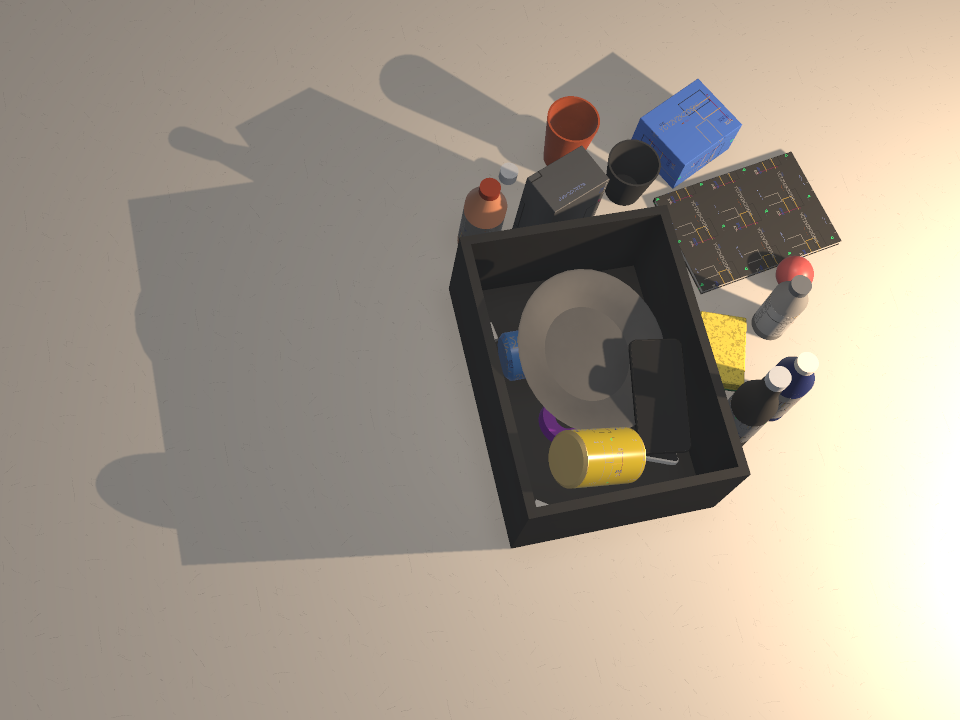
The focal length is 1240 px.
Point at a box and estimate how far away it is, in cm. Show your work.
Pixel: (562, 191)
Endpoints: (541, 170), (570, 219)
Span in the image = √((570 - 541)² + (219 - 170)²) = 57 px
True span ≈ 8.2 cm
Distance = focal length · true span / span in the image = 1240 · 8.2 / 57 = 178.4 cm
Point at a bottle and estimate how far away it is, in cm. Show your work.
Pixel: (758, 401)
Endpoints: (742, 384), (773, 415)
Span in the image = √((773 - 742)² + (415 - 384)²) = 44 px
True span ≈ 5.8 cm
Distance = focal length · true span / span in the image = 1240 · 5.8 / 44 = 163.5 cm
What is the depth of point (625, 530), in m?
1.746
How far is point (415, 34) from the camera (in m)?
2.006
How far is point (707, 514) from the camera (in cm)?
176.8
